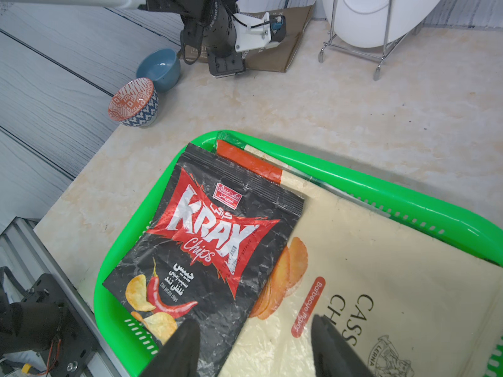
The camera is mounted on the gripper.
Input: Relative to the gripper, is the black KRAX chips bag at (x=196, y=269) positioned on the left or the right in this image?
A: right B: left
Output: B
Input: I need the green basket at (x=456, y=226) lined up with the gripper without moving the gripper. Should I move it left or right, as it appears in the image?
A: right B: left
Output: B
